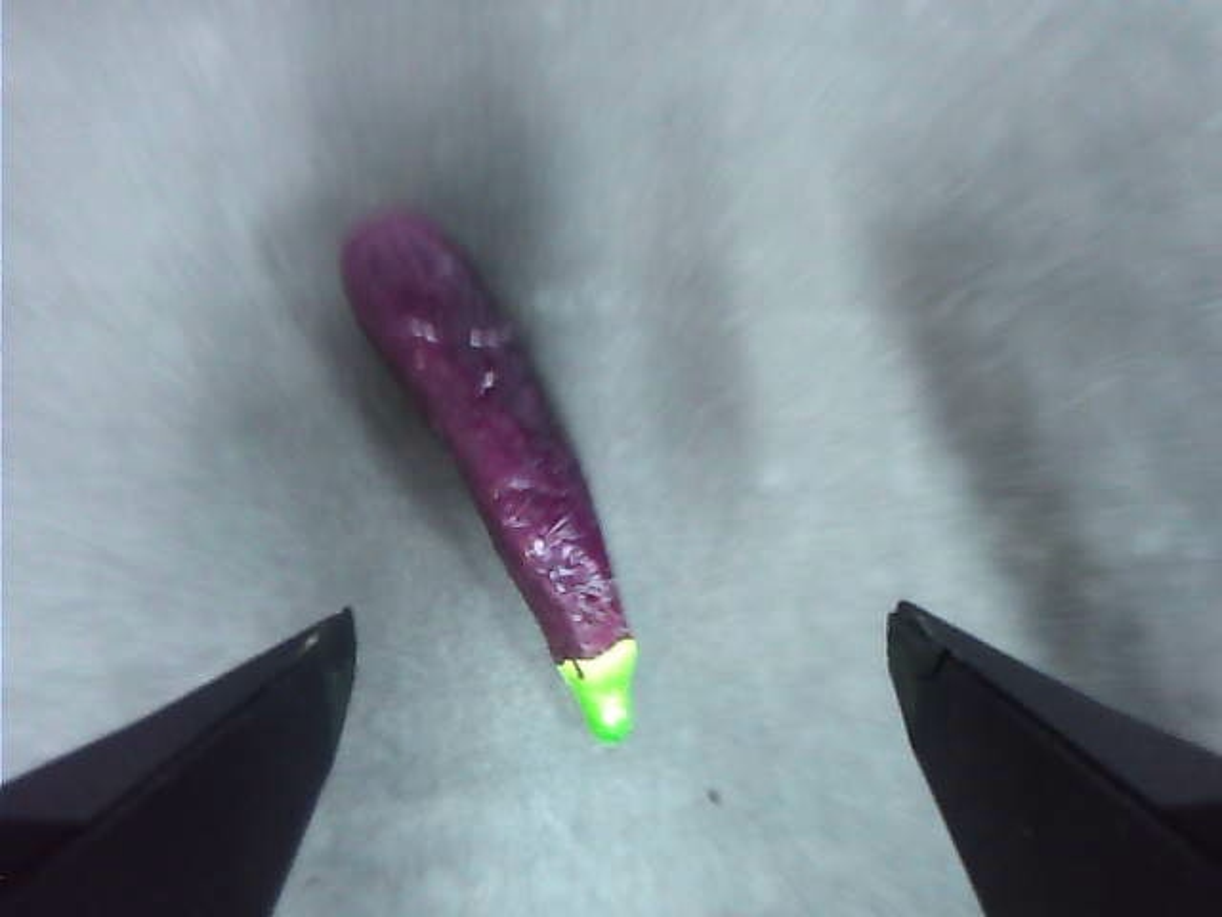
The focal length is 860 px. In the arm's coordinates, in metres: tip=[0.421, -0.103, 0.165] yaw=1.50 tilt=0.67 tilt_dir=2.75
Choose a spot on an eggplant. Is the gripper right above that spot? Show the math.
Eggplant: pixel (493, 447)
Going straight down, the gripper lands at: (514, 669)
Offset right in the image ≈ -0.011 m
Offset up in the image ≈ 0.060 m
Image right, in the arm's axes = (cos(yaw), sin(yaw)) = (cos(1.50), sin(1.50)) = (0.071, 0.997)
Image up, in the arm's axes = (-sin(yaw), cos(yaw)) = (-0.997, 0.071)
Move = offset right * image right + offset up * image up = -0.011 * (0.071, 0.997) + 0.060 * (-0.997, 0.071) = (-0.061, -0.007) m
Goal = tip + move = (0.421, -0.103) + (-0.061, -0.007) = (0.360, -0.110) m
Distance to move = sqrt((-0.061)^2 + (-0.007)^2) = 0.061 m
Lined up (within 0.02 m)? 0.061 >= 0.02, so no
